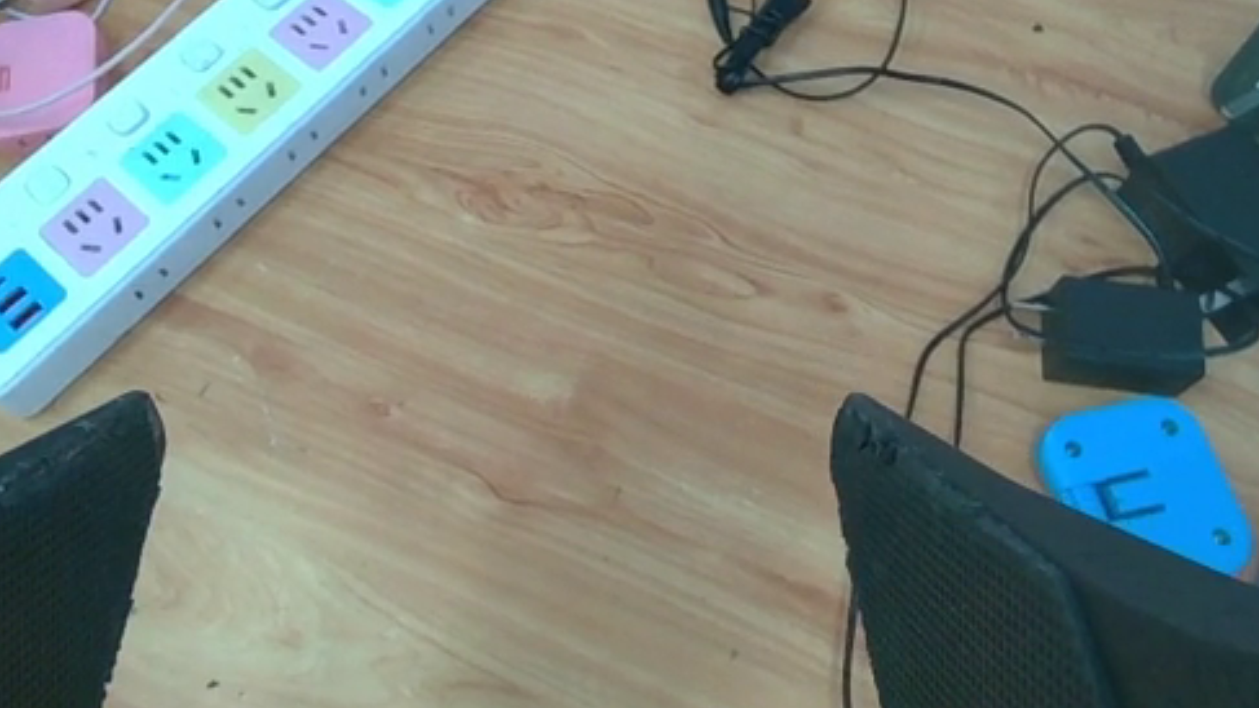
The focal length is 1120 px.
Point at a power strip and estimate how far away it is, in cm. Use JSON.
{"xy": [117, 210], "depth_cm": 44.5}
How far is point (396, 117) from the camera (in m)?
0.493
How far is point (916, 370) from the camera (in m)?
0.423
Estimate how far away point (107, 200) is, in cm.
44.7
